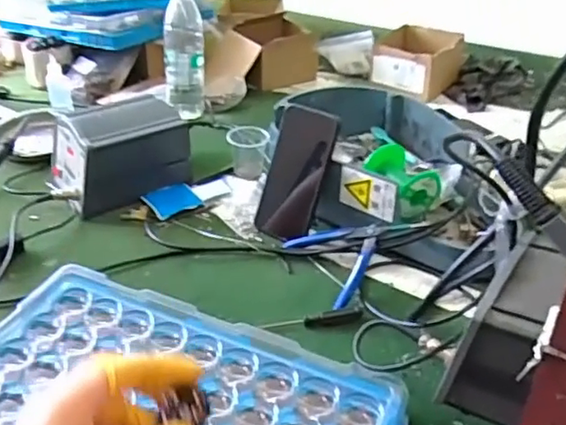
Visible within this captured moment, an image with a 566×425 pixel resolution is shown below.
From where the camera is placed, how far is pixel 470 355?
0.443m

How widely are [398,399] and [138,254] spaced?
35.1 cm

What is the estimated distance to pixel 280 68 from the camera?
1127 mm

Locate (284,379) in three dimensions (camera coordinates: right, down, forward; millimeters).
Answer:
(1, 148, 540)

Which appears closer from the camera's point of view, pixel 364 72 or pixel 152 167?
pixel 152 167

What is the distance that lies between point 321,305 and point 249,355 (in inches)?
4.62

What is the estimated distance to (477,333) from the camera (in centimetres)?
43.6

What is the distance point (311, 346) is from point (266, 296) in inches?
3.36

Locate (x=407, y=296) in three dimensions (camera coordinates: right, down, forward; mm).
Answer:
(134, 90, 660)

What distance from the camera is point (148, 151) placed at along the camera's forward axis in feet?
2.635

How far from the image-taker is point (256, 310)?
0.648 metres

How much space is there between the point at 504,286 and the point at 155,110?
548 millimetres

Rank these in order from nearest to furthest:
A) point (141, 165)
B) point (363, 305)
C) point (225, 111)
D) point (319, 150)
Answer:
point (363, 305), point (319, 150), point (141, 165), point (225, 111)

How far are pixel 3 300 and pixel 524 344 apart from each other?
52.1cm

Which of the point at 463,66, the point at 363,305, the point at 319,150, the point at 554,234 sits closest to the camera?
the point at 554,234

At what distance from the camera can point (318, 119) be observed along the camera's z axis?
71.8 centimetres

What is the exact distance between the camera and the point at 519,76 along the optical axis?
3.670 ft

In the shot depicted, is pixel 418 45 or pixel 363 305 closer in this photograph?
pixel 363 305

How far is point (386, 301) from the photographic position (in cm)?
65.6

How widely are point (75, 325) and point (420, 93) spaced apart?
744 mm

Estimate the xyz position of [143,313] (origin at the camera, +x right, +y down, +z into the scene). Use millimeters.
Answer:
(-140, 101, 603)

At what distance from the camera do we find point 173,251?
0.718 metres

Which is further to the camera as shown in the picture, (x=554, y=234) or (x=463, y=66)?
(x=463, y=66)
